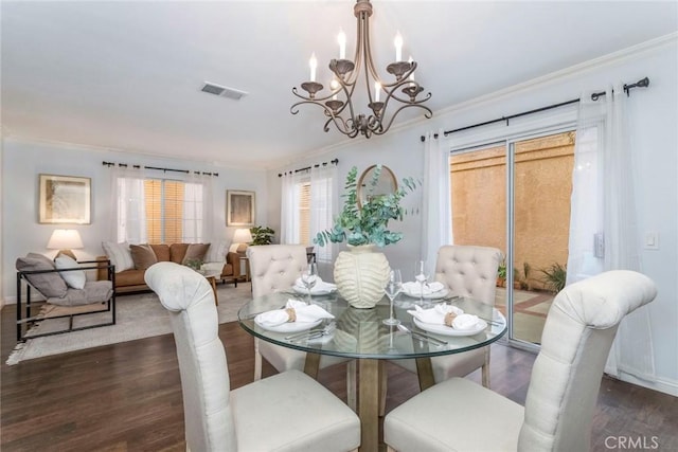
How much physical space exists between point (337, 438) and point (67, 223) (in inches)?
231

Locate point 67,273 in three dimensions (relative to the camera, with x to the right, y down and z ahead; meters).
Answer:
(-2.95, 0.52, 3.52)

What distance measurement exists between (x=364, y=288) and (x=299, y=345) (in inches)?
20.4

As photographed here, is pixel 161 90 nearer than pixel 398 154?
Yes

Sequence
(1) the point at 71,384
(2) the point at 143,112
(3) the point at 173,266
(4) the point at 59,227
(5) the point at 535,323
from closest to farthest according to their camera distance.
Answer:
(3) the point at 173,266
(1) the point at 71,384
(5) the point at 535,323
(2) the point at 143,112
(4) the point at 59,227

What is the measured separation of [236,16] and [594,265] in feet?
10.2

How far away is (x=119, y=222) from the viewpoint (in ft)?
17.8

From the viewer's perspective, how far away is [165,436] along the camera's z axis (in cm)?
178

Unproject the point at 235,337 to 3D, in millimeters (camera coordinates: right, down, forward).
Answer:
(-1064, 1146, 3336)

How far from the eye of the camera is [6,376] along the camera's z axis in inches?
96.0

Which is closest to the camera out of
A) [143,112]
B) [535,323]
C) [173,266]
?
[173,266]

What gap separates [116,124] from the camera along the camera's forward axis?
4.12 metres

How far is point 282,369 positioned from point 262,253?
2.69 feet

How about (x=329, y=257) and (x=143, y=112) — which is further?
(x=329, y=257)

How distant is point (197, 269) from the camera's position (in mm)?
4723

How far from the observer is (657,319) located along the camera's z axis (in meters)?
2.26

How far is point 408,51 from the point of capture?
2375mm

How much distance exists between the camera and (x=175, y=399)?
7.02 feet

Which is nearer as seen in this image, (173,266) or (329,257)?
(173,266)

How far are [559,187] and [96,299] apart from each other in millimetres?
4792

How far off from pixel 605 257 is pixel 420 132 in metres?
2.24

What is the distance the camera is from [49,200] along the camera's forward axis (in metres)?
4.95

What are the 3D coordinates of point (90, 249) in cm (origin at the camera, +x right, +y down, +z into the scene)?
(-407, 38, 530)
